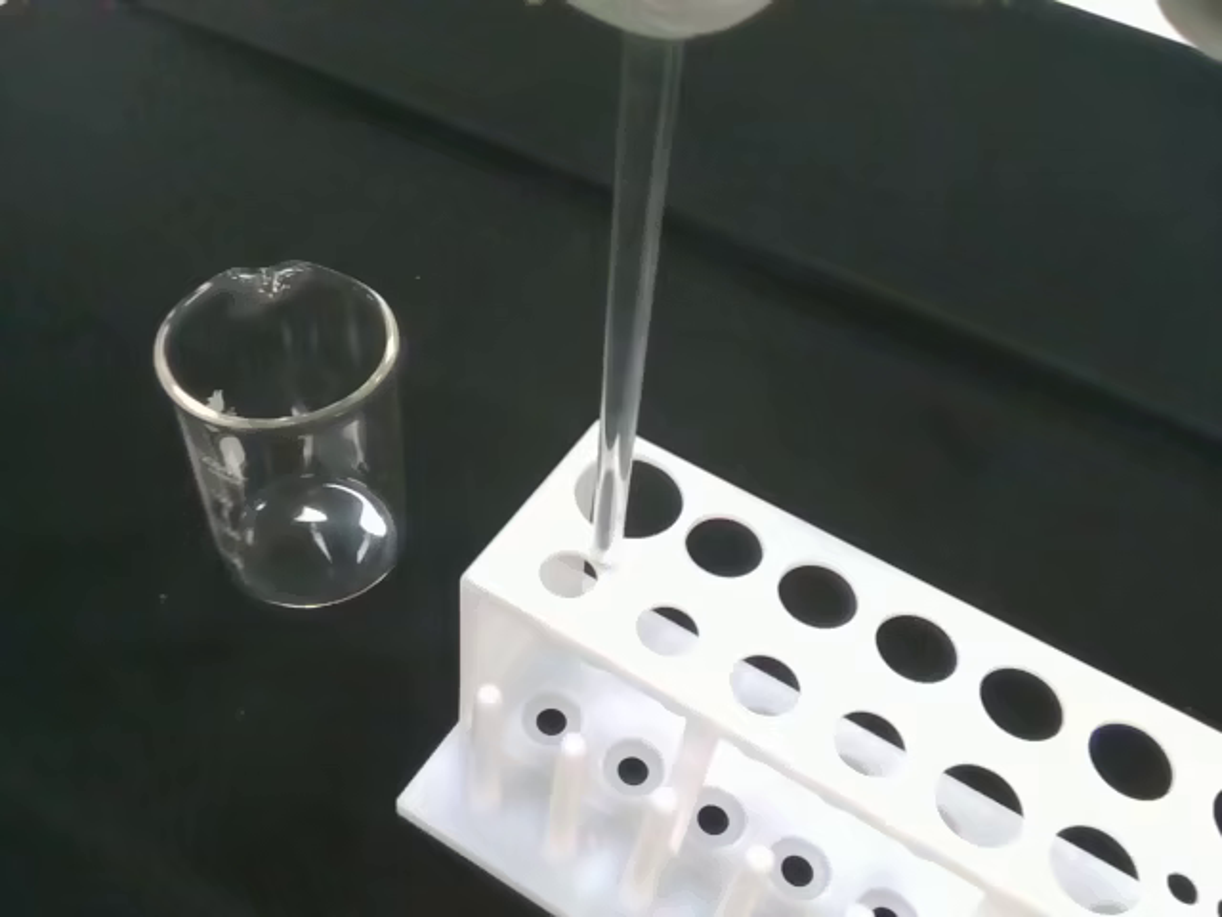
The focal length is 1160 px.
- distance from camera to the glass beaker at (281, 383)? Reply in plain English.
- 0.383 m or so.
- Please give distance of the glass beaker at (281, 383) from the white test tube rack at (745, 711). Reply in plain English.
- Straight line: 0.190 m.
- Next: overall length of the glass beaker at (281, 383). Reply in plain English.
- I'd say 0.114 m.
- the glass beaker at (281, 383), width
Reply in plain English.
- Roughly 0.062 m.
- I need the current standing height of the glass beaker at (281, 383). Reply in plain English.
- It's 0.100 m tall.
